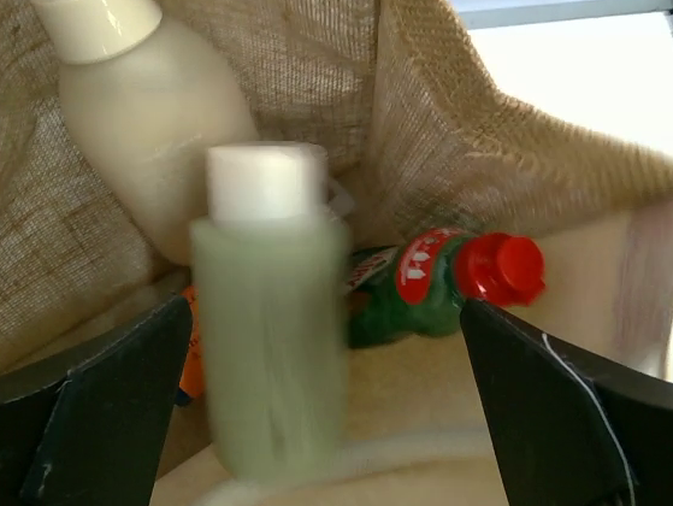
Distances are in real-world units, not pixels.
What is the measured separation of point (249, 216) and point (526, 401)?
0.125m

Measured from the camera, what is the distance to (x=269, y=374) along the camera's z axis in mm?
191

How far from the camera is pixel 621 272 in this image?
0.517ft

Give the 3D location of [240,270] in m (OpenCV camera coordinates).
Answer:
(-0.038, 0.007, 0.185)

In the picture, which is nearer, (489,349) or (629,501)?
(629,501)

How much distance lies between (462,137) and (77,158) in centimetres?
20.7

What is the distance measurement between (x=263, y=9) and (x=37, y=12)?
8.9 cm

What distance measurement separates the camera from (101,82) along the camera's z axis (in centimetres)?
19.0

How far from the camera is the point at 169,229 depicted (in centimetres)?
24.7

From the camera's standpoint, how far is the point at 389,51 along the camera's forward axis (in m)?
0.181

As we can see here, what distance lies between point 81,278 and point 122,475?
22.6 centimetres

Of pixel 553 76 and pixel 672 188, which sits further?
pixel 553 76

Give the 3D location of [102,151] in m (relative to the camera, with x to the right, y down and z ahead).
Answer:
(-0.104, -0.045, 0.206)

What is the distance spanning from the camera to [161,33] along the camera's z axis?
7.78 inches

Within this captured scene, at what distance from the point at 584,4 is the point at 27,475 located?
0.629m

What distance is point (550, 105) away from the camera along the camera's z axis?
470mm

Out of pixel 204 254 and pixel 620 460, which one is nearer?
pixel 620 460

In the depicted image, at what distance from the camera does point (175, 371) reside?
0.134 m

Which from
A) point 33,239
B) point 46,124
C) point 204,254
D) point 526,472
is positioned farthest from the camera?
point 33,239

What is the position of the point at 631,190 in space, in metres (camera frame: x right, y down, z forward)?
(0.100, -0.021, 0.158)

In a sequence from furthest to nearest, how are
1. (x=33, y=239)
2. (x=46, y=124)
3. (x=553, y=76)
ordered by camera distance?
1. (x=553, y=76)
2. (x=33, y=239)
3. (x=46, y=124)

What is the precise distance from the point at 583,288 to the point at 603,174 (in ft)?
0.137

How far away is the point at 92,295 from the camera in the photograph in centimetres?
30.1
